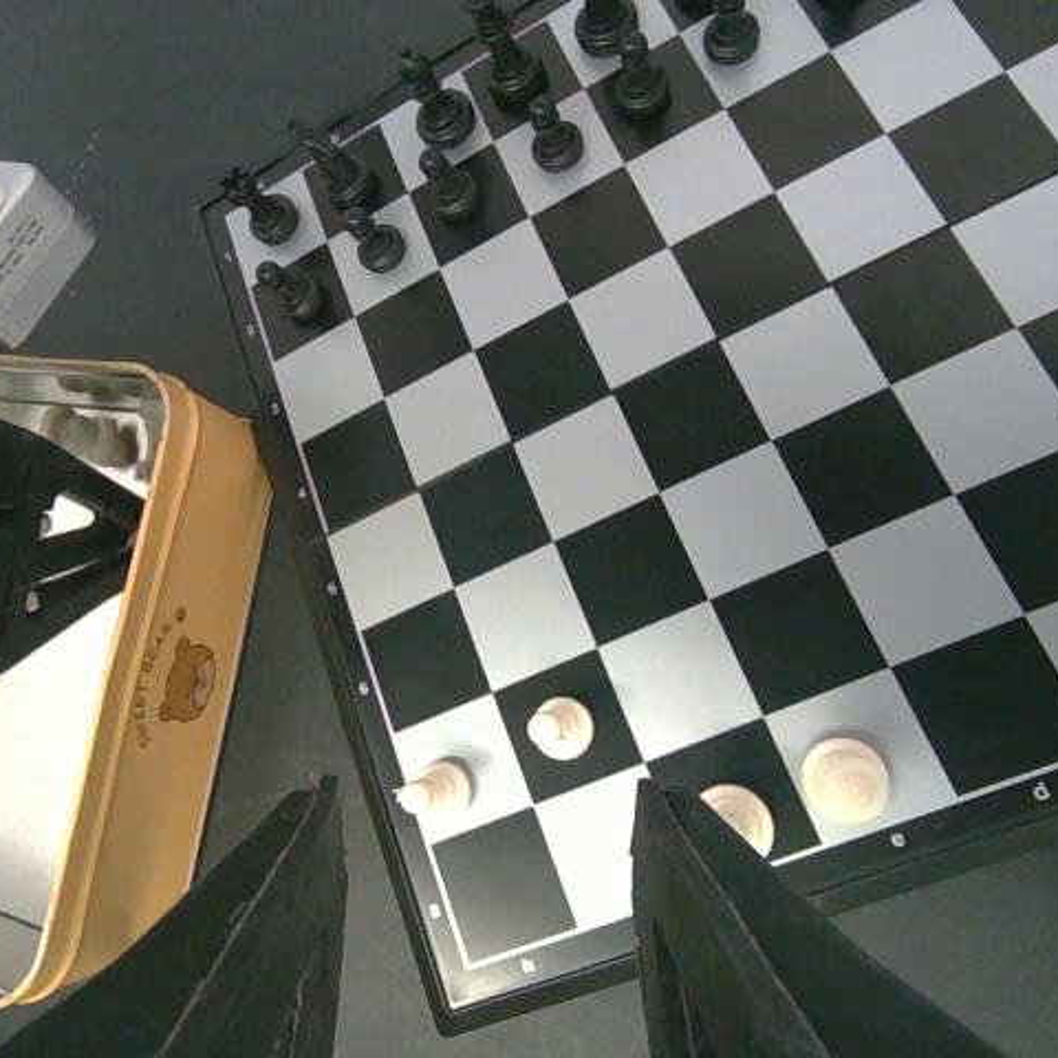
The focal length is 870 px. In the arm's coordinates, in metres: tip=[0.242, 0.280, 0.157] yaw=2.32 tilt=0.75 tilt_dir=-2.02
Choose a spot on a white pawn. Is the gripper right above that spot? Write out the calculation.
White pawn: pixel (563, 726)
Spot straight below the gripper: (654, 782)
Offset right in the image ≈ -0.021 m
Offset up in the image ≈ 0.014 m
Image right, in the arm's axes = (cos(yaw), sin(yaw)) = (cos(2.32), sin(2.32)) = (-0.681, 0.732)
Image up, in the arm's axes = (-sin(yaw), cos(yaw)) = (-0.732, -0.681)
Move = offset right × image right + offset up × image up = -0.021 × (-0.681, 0.732) + 0.014 × (-0.732, -0.681) = (0.004, -0.025) m
Target = tip + move = (0.242, 0.280) + (0.004, -0.025) = (0.246, 0.255) m
Length of the move = √(0.004² + (-0.025)²) = 0.025 m
Lined up (within 0.02 m)? 0.025 ≥ 0.02, so no
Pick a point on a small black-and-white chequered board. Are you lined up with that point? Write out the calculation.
Small black-and-white chequered board: pixel (763, 441)
Spot straight below the gripper: (654, 782)
Offset right in the image ≈ 0.033 m
Offset up in the image ≈ 0.085 m
Image right, in the arm's axes = (cos(yaw), sin(yaw)) = (cos(2.32), sin(2.32)) = (-0.681, 0.732)
Image up, in the arm's axes = (-sin(yaw), cos(yaw)) = (-0.732, -0.681)
Move = offset right × image right + offset up × image up = 0.033 × (-0.681, 0.732) + 0.085 × (-0.732, -0.681) = (-0.085, -0.034) m
Target = tip + move = (0.242, 0.280) + (-0.085, -0.034) = (0.157, 0.246) m
Length of the move = √((-0.085)² + (-0.034)²) = 0.092 m
Lined up (within 0.02 m)? 0.092 ≥ 0.02, so no
